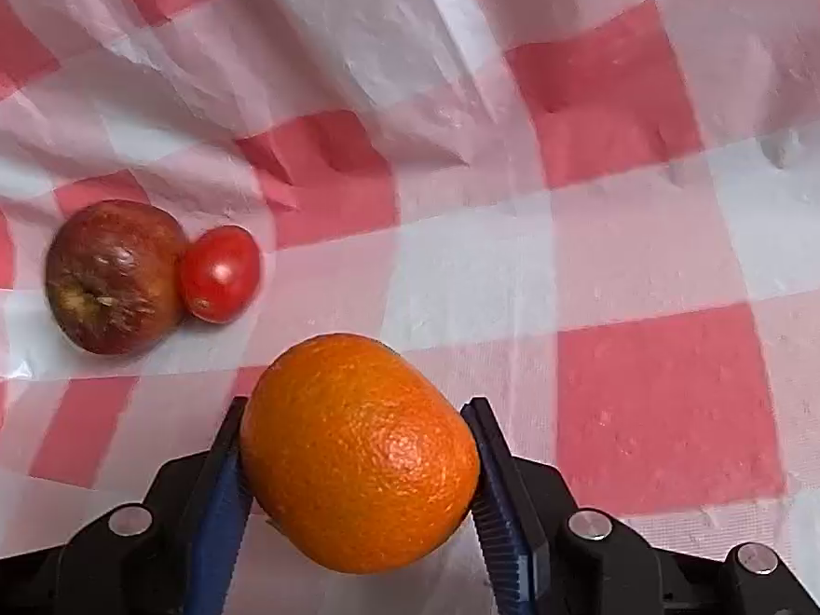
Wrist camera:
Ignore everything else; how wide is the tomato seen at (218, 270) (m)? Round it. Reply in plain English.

The tomato seen at (218, 270) is roughly 0.03 m across.

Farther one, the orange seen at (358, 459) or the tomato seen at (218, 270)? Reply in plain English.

Of the pair the orange seen at (358, 459) and the tomato seen at (218, 270), the one farther out is the tomato.

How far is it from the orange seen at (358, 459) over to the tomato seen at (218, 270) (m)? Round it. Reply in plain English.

The straight-line distance between the orange seen at (358, 459) and the tomato seen at (218, 270) is 0.14 m.

